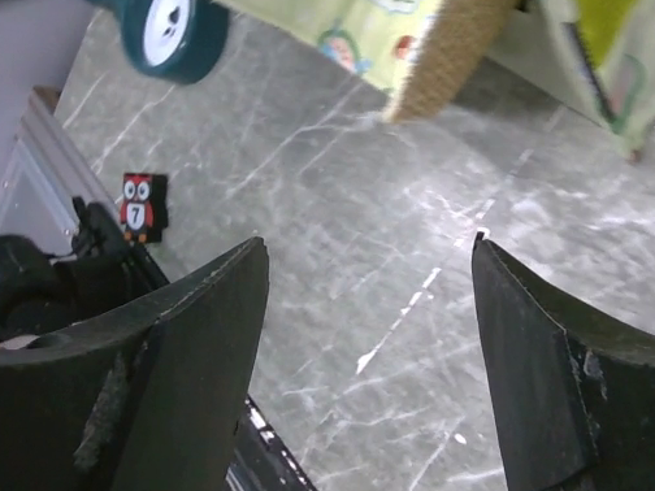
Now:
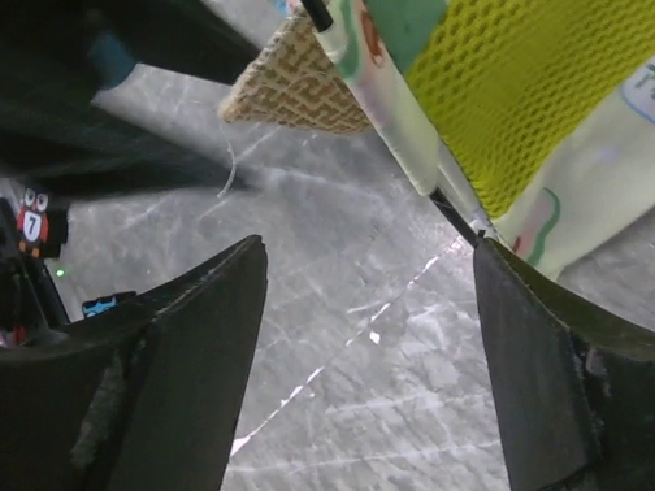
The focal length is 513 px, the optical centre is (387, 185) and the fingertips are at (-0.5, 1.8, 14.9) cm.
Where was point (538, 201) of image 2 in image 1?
[623, 67]
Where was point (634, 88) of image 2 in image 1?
out of view
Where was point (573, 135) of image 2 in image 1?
[642, 3]
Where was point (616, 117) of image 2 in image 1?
out of view
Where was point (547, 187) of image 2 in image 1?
[629, 53]
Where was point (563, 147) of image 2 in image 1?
[636, 15]
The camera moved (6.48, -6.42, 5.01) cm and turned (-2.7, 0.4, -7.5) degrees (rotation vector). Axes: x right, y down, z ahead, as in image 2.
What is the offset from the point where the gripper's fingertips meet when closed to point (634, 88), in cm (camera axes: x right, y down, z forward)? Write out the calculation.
Match in image 1: out of view, so can't triangulate
Depth: about 17.7 cm
Right of the camera = (x - centre x) * depth / focal length = (634 - 387) * 17.7 / 513 = 8.5 cm
Down from the camera = (y - centre y) * depth / focal length = (88 - 185) * 17.7 / 513 = -3.3 cm
From the fingertips = (right, down, depth) - fingertips = (8.5, -3.3, 17.7) - (-0.5, 1.8, 14.9) = (9.0, -5.1, 2.8) cm
Between the fingers? no
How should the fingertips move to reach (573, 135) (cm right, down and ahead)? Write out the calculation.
Match in image 1: (642, 3)
Lens distortion: small
Without the rotation = (642, 3) rotated by (2.7, -0.4, 7.5) degrees = (665, 11)
Disparity in y = 11 - 135 = -124 px
Pixels from centre = 11 - 185 = -174 px
Depth = (focal length * move down - pixels from centre * move ahead) / disparity = (513 * (-6.42) - (-174) * 5.01) / (-124) = (-3293.46 - (-871.74)) / (-124) = -2421.72 / (-124) = 19.5 cm
Right of the camera = (x - centre x) * depth / focal length = (573 - 387) * 19.5 / 513 = 7.1 cm
Down from the camera = (y - centre y) * depth / focal length = (135 - 185) * 19.5 / 513 = -1.9 cm
From the fingertips = (right, down, depth) - fingertips = (7.1, -1.9, 19.5) - (-0.5, 1.8, 14.9) = (7.6, -3.7, 4.6) cm
Between the fingers? no
